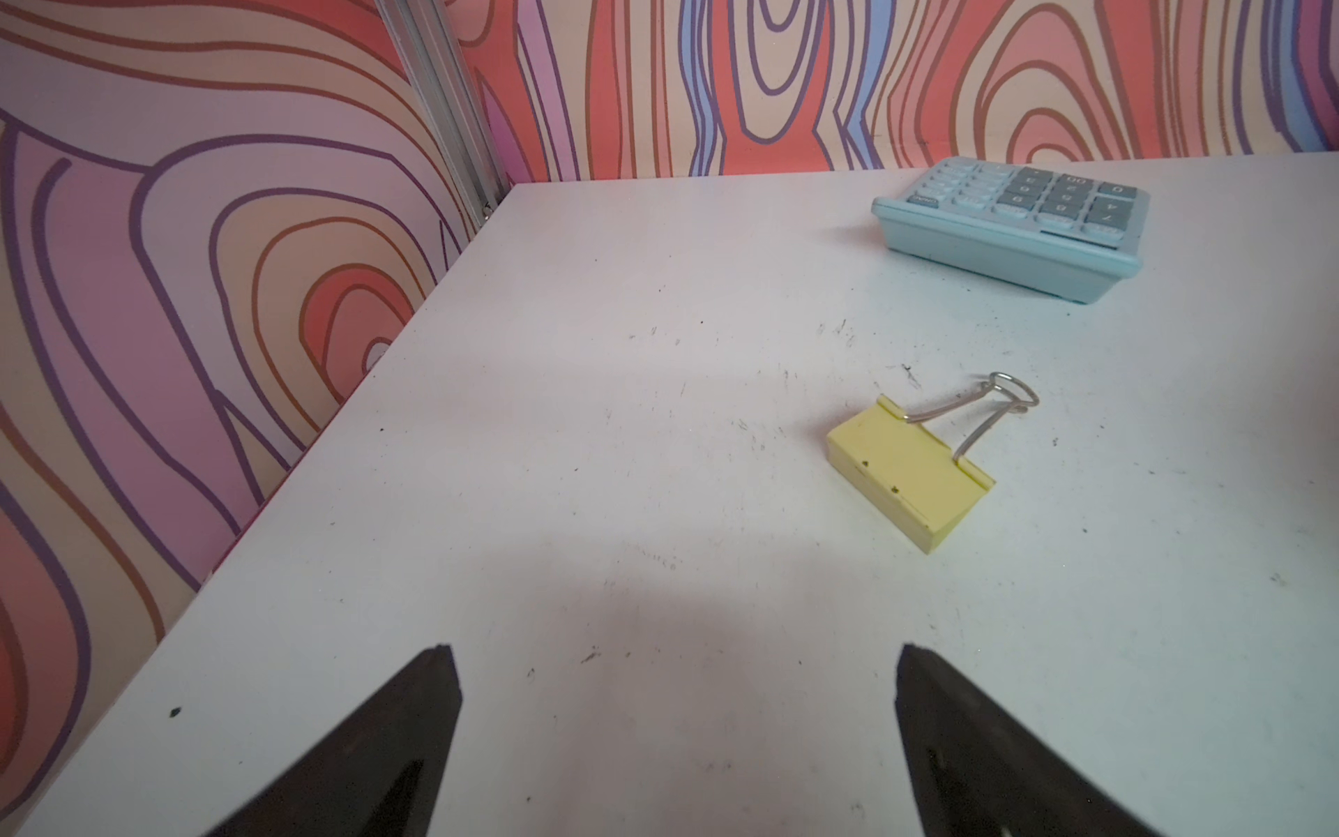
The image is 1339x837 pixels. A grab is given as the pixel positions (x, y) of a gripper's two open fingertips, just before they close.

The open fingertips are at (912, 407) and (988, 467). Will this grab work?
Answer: Yes

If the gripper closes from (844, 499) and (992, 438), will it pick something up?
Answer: No

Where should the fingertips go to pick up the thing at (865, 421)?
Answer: [[903, 401], [999, 475]]

